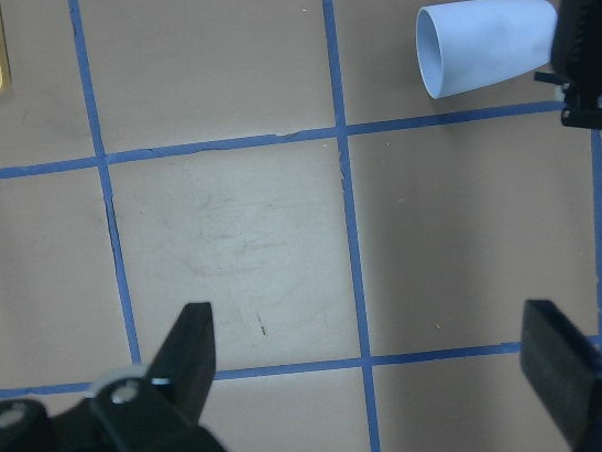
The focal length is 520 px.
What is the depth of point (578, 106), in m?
0.282
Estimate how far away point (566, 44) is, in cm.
25.7
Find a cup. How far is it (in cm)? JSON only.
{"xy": [473, 43], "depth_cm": 41.0}
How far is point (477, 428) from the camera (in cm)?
53.7
